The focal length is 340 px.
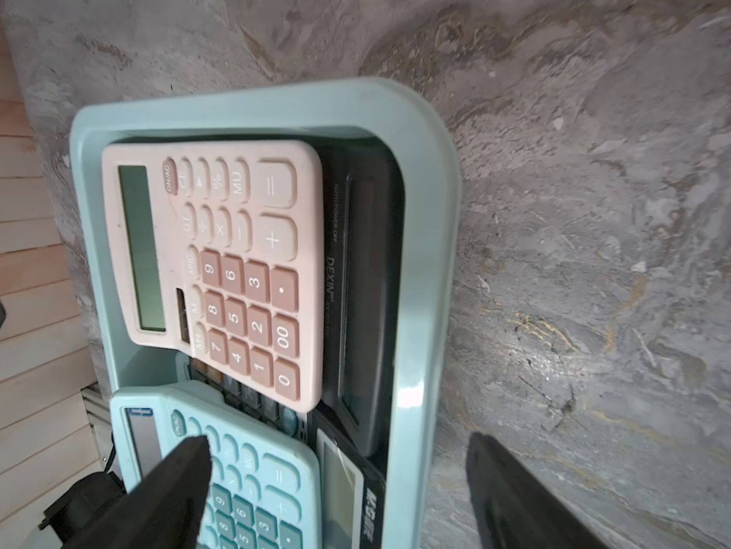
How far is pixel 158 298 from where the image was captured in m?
0.20

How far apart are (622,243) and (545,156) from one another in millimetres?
61

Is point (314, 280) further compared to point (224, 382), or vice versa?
point (224, 382)

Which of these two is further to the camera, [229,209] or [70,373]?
[70,373]

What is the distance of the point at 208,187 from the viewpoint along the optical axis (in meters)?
0.16

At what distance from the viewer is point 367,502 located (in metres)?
0.16

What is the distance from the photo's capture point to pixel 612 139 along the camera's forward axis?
0.621 ft

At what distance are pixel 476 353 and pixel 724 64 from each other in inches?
7.43

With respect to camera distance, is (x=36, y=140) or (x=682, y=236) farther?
(x=36, y=140)

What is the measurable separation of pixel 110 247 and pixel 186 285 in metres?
0.06

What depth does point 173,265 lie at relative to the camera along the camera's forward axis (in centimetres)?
18.9

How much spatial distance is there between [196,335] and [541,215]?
0.22 m

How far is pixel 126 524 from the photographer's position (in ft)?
0.20

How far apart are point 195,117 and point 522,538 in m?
0.16

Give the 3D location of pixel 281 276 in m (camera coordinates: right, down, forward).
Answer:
(-0.038, 0.001, 0.148)

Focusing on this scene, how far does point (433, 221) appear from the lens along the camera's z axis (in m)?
0.10

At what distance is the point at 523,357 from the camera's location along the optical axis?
24.1 centimetres

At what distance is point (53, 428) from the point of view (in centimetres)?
60.5

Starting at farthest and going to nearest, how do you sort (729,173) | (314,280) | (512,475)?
(729,173) > (314,280) > (512,475)

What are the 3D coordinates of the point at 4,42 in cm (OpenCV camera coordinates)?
(-60.9, -36.5, 51.2)

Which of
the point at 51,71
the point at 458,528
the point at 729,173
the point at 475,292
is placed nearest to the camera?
the point at 729,173

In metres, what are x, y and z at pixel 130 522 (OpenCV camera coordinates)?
(-0.044, 0.043, 0.061)

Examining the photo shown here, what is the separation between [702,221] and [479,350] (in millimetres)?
135
